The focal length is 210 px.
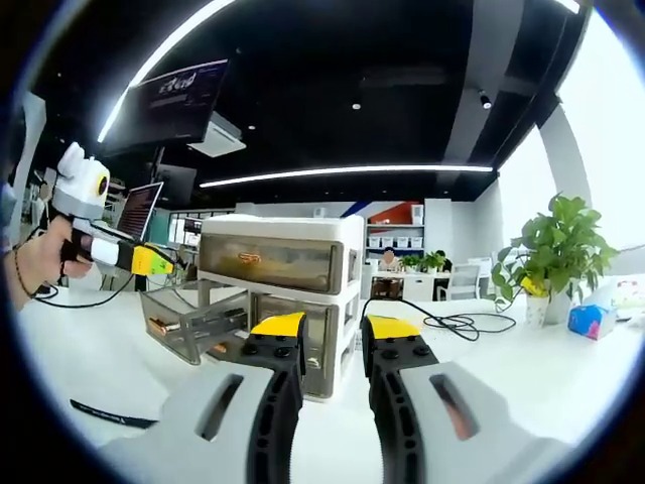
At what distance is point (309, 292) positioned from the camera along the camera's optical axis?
22.3 centimetres

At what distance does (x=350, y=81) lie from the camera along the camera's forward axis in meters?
2.066

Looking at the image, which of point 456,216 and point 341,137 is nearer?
point 341,137

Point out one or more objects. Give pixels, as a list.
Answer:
- dark strip (115, 418)
- potted plant (554, 252)
- blue pack (588, 319)
- black cable (453, 325)

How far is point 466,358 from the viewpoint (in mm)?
277

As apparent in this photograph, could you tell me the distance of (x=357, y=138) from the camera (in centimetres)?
328.4

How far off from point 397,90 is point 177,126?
2.420 m

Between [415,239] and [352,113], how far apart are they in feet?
11.201

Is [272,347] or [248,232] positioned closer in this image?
[272,347]

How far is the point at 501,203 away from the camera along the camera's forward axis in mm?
3038

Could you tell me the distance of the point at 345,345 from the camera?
0.809 ft

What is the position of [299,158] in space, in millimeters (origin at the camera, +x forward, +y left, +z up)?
(4050, 621, 1323)

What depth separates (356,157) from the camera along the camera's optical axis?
3894 mm

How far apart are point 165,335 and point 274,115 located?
10.626 feet

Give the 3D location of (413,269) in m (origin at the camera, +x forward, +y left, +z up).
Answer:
(3.129, -1.296, -0.694)

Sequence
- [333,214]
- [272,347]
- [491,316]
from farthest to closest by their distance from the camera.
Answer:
[333,214] > [491,316] > [272,347]

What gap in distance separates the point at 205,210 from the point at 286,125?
11.960ft

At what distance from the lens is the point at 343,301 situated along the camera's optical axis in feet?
0.736
